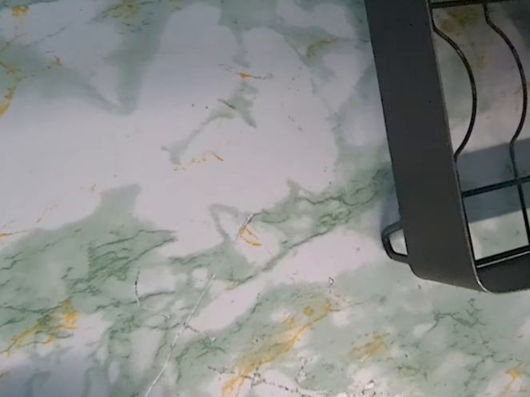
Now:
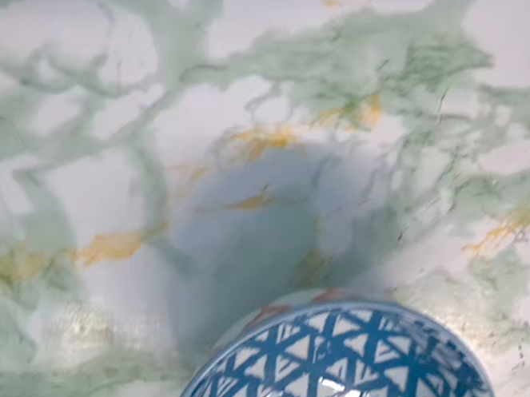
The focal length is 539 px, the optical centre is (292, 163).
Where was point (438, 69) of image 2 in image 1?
[123, 259]
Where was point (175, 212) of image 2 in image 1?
out of view
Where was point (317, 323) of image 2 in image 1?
out of view
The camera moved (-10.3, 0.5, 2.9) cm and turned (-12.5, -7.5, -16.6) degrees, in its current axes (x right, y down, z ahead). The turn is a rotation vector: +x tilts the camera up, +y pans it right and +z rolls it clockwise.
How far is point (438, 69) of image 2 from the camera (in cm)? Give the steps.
Same point in image 1: (123, 259)
Lens distortion: small, but non-square pixels can throw off triangulation
Depth by eye ~ 21.8 cm
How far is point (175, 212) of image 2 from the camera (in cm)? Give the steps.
Same point in image 1: out of view, so can't triangulate
Depth by eye ~ 21.2 cm
